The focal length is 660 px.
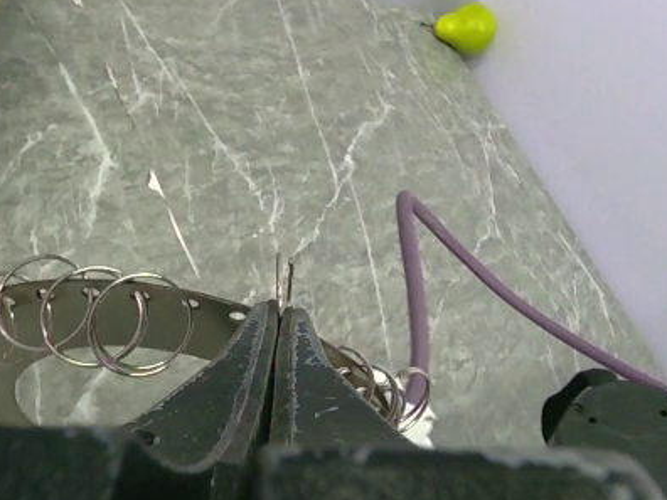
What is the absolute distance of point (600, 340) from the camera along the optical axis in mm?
790

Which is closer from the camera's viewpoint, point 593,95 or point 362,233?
point 362,233

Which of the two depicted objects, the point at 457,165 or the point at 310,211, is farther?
the point at 457,165

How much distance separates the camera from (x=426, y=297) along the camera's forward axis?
63.7 centimetres

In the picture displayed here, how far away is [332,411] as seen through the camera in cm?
8.8

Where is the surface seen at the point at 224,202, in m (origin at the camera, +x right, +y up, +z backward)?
(-0.090, 0.039, -0.541)

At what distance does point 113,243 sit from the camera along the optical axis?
0.457 metres

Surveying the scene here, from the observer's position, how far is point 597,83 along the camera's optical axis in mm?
902

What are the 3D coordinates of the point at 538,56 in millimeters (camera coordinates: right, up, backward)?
(294, 279, -954)

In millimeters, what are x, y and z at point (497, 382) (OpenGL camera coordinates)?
(155, -126, -632)

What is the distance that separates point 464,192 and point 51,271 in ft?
1.655

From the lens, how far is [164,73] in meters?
0.581

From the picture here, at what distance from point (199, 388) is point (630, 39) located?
0.921 metres

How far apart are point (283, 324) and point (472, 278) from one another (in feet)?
1.939

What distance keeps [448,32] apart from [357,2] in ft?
0.521

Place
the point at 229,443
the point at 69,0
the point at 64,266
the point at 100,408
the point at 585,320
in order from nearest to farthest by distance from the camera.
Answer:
the point at 229,443
the point at 100,408
the point at 64,266
the point at 69,0
the point at 585,320

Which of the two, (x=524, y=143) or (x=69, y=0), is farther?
(x=524, y=143)

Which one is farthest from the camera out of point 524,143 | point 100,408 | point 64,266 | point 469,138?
point 524,143

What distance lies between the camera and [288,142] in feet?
2.082

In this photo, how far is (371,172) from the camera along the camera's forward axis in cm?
69.1

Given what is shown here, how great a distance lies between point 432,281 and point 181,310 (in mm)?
514

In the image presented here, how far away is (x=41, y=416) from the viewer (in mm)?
368

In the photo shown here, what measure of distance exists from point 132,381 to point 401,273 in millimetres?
298
